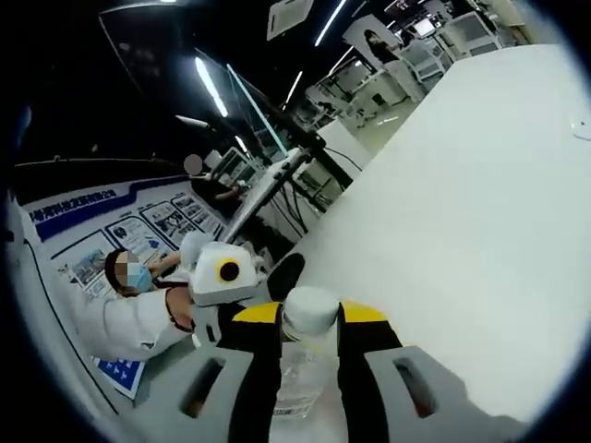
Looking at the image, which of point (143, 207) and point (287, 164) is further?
point (143, 207)

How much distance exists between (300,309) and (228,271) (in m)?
0.113

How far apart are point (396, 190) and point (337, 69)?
5.415m

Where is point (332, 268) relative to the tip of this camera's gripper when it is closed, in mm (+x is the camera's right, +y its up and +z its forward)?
(30, -26, 165)

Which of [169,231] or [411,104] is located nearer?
[169,231]

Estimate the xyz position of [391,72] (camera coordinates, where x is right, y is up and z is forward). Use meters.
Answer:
(1.431, 2.411, 2.393)

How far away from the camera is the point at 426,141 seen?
12.36 inches

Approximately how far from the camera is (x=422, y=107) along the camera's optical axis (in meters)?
0.426

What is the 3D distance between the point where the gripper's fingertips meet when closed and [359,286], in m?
0.117

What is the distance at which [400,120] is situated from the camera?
2.574 m

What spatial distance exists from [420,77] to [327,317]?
10.105 ft

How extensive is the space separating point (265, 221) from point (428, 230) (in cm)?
173.8

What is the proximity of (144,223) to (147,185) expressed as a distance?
3.657 ft

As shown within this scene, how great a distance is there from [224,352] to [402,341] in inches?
6.11

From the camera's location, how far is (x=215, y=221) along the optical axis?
3794 millimetres

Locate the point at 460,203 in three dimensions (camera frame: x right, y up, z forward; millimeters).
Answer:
(182, 14, 177)

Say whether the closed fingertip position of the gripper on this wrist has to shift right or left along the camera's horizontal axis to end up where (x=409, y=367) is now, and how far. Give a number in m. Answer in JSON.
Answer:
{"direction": "right", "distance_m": 0.023}

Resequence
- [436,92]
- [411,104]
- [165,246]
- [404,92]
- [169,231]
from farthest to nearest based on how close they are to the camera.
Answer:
[404,92], [411,104], [169,231], [165,246], [436,92]

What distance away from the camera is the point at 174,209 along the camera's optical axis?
2856mm

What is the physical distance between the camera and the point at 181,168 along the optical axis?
418.1 cm

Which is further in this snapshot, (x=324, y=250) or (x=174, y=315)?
(x=324, y=250)

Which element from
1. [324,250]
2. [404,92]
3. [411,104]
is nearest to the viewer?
[324,250]

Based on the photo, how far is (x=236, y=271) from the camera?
0.613 feet

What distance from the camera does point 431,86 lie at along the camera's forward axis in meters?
2.054

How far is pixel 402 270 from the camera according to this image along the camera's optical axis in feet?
0.630

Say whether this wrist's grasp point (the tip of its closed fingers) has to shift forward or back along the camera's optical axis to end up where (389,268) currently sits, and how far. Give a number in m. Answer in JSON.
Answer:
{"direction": "forward", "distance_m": 0.082}

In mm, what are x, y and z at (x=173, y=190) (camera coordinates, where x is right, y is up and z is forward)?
(-2720, 511, 3303)
